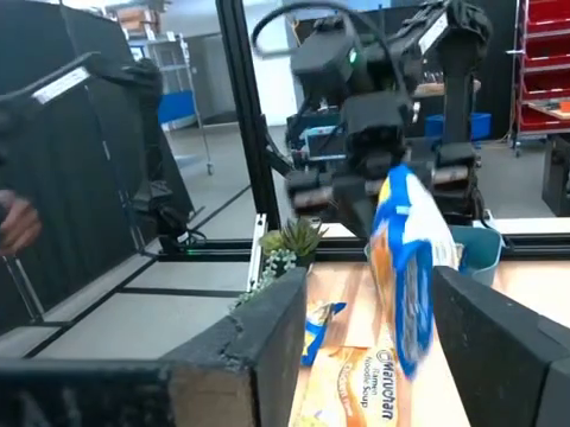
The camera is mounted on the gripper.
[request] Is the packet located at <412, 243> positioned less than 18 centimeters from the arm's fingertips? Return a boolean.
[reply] True
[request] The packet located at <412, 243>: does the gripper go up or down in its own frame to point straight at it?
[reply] Down
